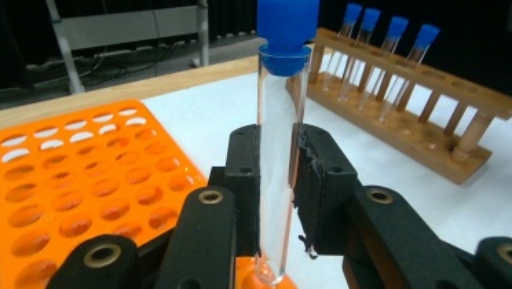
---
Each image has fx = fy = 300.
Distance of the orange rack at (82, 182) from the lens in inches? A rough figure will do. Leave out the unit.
8
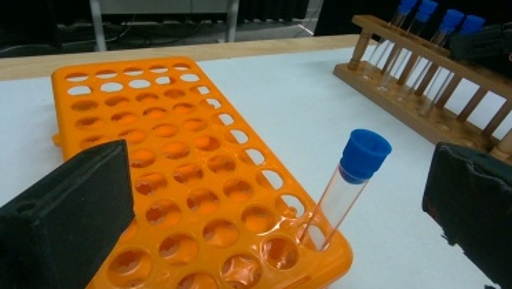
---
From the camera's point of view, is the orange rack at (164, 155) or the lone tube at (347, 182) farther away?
orange rack
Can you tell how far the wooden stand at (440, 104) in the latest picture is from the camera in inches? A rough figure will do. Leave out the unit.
15
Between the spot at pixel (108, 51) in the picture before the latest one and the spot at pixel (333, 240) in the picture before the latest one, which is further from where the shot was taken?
spot at pixel (108, 51) in the picture before the latest one
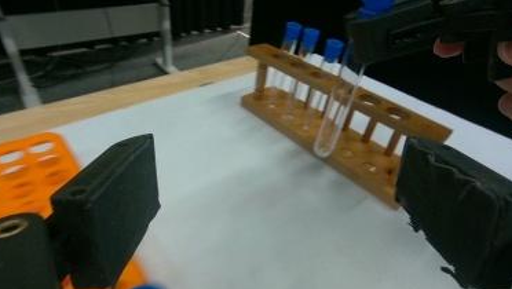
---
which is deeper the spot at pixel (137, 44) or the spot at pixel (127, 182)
spot at pixel (137, 44)
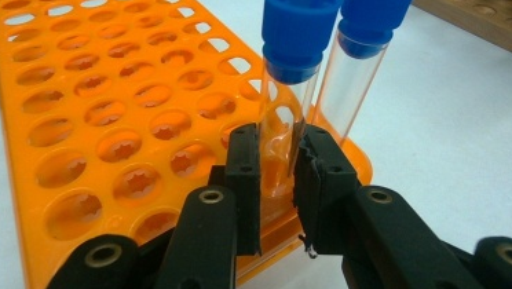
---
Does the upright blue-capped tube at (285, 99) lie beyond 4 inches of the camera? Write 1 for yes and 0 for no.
0
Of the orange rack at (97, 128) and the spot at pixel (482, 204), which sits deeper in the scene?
spot at pixel (482, 204)
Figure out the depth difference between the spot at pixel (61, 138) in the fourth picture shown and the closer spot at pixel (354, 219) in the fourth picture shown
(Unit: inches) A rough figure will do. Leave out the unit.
2
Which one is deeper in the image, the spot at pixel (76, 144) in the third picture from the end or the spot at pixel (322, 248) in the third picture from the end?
spot at pixel (76, 144) in the third picture from the end
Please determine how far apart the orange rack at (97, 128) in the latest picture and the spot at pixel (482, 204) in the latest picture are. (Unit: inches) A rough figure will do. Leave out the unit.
8
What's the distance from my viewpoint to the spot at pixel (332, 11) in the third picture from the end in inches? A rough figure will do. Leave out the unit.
58
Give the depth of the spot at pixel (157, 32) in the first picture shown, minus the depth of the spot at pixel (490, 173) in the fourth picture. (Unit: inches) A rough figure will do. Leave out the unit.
58
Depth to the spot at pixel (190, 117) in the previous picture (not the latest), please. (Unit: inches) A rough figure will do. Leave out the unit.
15
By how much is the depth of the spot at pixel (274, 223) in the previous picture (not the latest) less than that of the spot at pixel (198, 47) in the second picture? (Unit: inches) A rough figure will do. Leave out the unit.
9
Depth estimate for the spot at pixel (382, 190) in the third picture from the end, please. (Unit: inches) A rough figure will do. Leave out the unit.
11
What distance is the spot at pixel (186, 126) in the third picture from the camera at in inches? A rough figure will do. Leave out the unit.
15
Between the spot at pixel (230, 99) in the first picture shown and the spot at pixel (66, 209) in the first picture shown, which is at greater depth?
spot at pixel (230, 99) in the first picture shown
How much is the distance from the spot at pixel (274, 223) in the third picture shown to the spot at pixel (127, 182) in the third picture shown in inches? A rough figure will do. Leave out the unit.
8
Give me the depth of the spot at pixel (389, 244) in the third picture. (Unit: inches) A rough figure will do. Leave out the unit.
11
